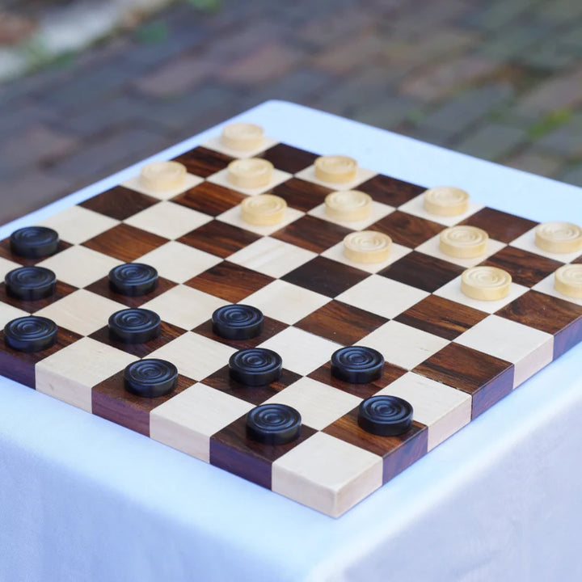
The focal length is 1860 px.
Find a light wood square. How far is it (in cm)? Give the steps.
Position in the image: (327, 474)
Opposite edges: (272, 474), (381, 474)
Apparent size = 381 - 272 = 109 px
Actual size ~ 6.8 cm
Depth = focal length * actual size / apparent size = 1860 * 6.8 / 109 = 116.0 cm
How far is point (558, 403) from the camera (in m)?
1.276
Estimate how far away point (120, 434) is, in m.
1.232
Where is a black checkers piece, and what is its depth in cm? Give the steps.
Position in the image: (385, 415)
Opposite edges: (358, 414), (411, 417)
Apparent size = sqrt((411 - 358)**2 + (417 - 414)**2) = 53 px
Actual size ~ 3.4 cm
Depth = focal length * actual size / apparent size = 1860 * 3.4 / 53 = 119.3 cm
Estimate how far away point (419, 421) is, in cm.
120.6
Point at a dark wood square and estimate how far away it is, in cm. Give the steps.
Position in the image: (249, 452)
Opposite edges: (210, 452), (314, 433)
Apparent size = sqrt((314 - 210)**2 + (452 - 433)**2) = 106 px
Actual size ~ 6.7 cm
Depth = focal length * actual size / apparent size = 1860 * 6.7 / 106 = 117.6 cm
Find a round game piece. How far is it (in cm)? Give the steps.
Position in the image: (273, 423)
Opposite edges: (246, 423), (300, 423)
Apparent size = 300 - 246 = 54 px
Actual size ~ 3.4 cm
Depth = focal length * actual size / apparent size = 1860 * 3.4 / 54 = 117.1 cm
